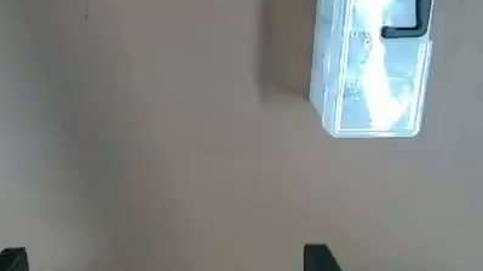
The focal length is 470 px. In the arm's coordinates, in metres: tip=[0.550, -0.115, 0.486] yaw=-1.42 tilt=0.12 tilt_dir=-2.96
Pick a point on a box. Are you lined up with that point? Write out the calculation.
Box: pixel (387, 28)
Spot straight below the gripper: (189, 42)
Error right in the picture ~ 0.216 m
Error up in the picture ~ 0.030 m
Picture right, in the arm's axes = (cos(yaw), sin(yaw)) = (cos(-1.42), sin(-1.42)) = (0.150, -0.989)
Picture up, in the arm's axes = (-sin(yaw), cos(yaw)) = (0.989, 0.150)
Move = error right * picture right + error up * picture up = 0.216 * (0.150, -0.989) + 0.030 * (0.989, 0.150) = (0.062, -0.209) m
New position = tip + move = (0.550, -0.115) + (0.062, -0.209) = (0.612, -0.324) m
Length of the move = sqrt(0.062**2 + (-0.209)**2) = 0.218 m
Lined up (within 0.02 m)? 0.218 >= 0.02, so no
